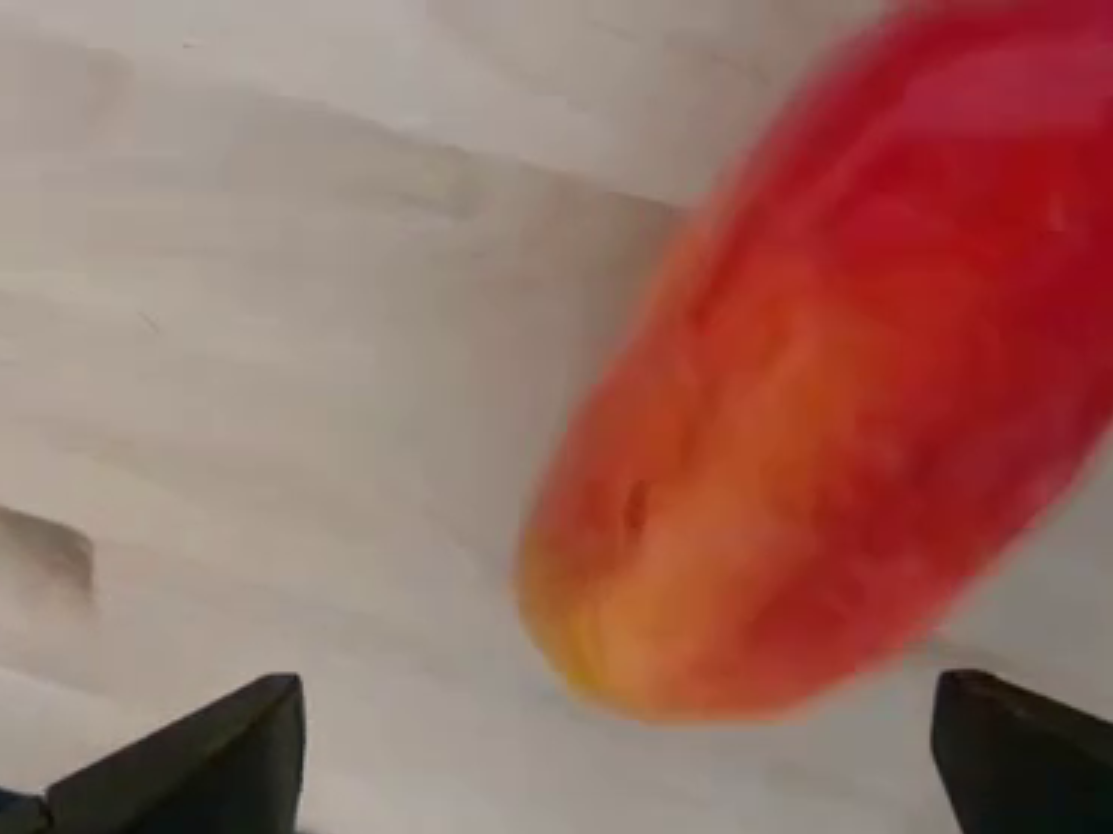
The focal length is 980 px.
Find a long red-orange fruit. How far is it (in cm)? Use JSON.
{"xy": [901, 346], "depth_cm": 10.1}
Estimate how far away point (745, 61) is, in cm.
13.7
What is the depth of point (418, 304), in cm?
16.6
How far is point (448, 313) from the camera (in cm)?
16.6
